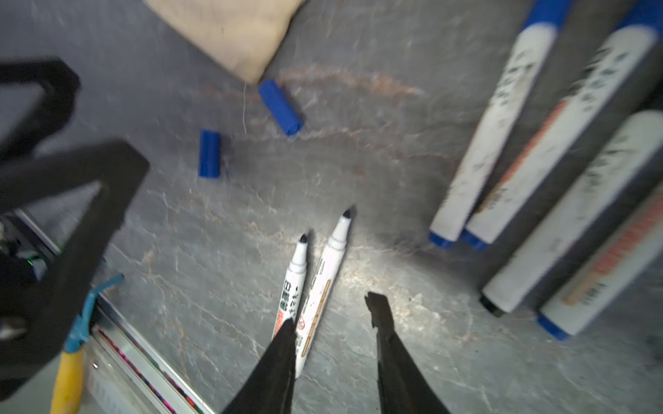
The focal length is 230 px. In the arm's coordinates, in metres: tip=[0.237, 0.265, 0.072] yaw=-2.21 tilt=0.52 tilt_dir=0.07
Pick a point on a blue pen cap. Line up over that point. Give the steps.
Blue pen cap: at (556, 13)
Going straight down, the gripper lands at: (365, 274)
Gap right in the image ≈ 0.086 m
Gap up in the image ≈ 0.125 m
Image right, in the arm's axes = (cos(yaw), sin(yaw)) = (cos(-2.21), sin(-2.21)) = (-0.597, -0.803)
Image up, in the arm's axes = (-sin(yaw), cos(yaw)) = (0.803, -0.597)
Move = gap right · image right + gap up · image up = 0.086 · (-0.597, -0.803) + 0.125 · (0.803, -0.597) = (0.049, -0.144) m
New position = tip + move = (0.237, 0.265) + (0.049, -0.144) = (0.286, 0.121) m
Distance to move = √(0.049² + (-0.144)²) = 0.152 m
Lined up already (within 0.02 m)? 0.152 ≥ 0.02, so no
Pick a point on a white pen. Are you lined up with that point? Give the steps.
White pen: at (335, 247)
Going straight down, the gripper lands at: (365, 274)
Gap right in the image ≈ -0.017 m
Gap up in the image ≈ 0.017 m
Image right, in the arm's axes = (cos(yaw), sin(yaw)) = (cos(-2.21), sin(-2.21)) = (-0.597, -0.803)
Image up, in the arm's axes = (-sin(yaw), cos(yaw)) = (0.803, -0.597)
Move = gap right · image right + gap up · image up = -0.017 · (-0.597, -0.803) + 0.017 · (0.803, -0.597) = (0.024, 0.004) m
New position = tip + move = (0.237, 0.265) + (0.024, 0.004) = (0.261, 0.269) m
Distance to move = √(0.024² + 0.004²) = 0.024 m
Lined up (within 0.02 m)? 0.024 ≥ 0.02, so no
